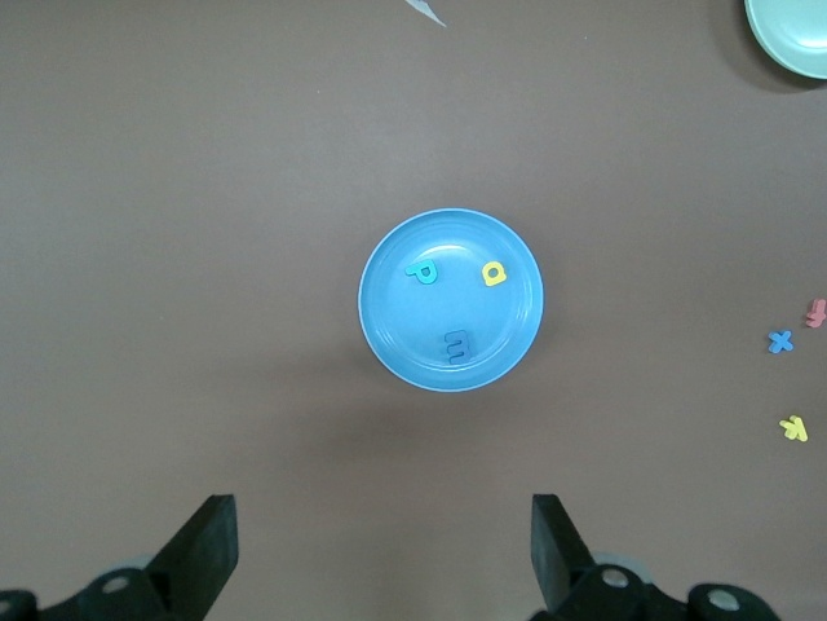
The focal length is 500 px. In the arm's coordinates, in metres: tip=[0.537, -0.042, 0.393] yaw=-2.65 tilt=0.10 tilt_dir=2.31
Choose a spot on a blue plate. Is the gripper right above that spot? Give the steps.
Blue plate: at (388, 322)
Where the gripper would land: (398, 306)
Gap right in the picture ≈ -0.011 m
Gap up in the picture ≈ -0.017 m
Picture right, in the arm's axes = (cos(yaw), sin(yaw)) = (cos(-2.65), sin(-2.65)) = (-0.882, -0.472)
Picture up, in the arm's axes = (-sin(yaw), cos(yaw)) = (0.472, -0.882)
Move = gap right * picture right + gap up * picture up = -0.011 * (-0.882, -0.472) + (-0.017) * (0.472, -0.882) = (0.002, 0.020) m
Target = tip + move = (0.537, -0.042) + (0.002, 0.020) = (0.539, -0.022) m
Length of the move = sqrt(0.002^2 + 0.020^2) = 0.02010 m
Lined up (within 0.02 m)? 0.02010 >= 0.02, so no
